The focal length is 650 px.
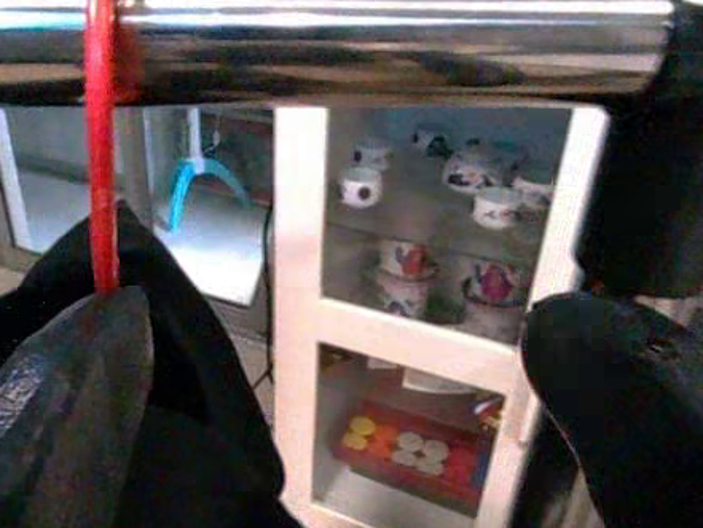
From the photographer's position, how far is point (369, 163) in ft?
2.52

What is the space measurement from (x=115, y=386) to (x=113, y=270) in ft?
0.07

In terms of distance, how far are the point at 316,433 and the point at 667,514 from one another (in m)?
0.83

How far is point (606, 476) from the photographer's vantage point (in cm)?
8.4

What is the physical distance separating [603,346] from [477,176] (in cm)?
72.0

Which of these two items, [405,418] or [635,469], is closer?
[635,469]

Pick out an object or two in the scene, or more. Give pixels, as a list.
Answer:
- red hanger (102, 85)

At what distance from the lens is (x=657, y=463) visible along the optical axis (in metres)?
0.07

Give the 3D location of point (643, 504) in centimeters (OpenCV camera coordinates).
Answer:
(3.3, 2.8, 7.7)

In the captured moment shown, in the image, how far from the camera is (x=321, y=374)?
2.727ft

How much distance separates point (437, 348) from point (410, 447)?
32.8 cm

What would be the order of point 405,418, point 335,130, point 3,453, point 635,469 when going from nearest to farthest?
1. point 3,453
2. point 635,469
3. point 335,130
4. point 405,418

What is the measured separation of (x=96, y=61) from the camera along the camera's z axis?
84 mm

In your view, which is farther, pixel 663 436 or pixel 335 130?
pixel 335 130

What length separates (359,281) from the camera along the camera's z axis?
2.626 ft

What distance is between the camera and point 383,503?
3.124 feet

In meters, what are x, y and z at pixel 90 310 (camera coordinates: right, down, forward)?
(-0.035, 0.006, 0.084)

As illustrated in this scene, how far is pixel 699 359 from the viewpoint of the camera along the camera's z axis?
0.08 m
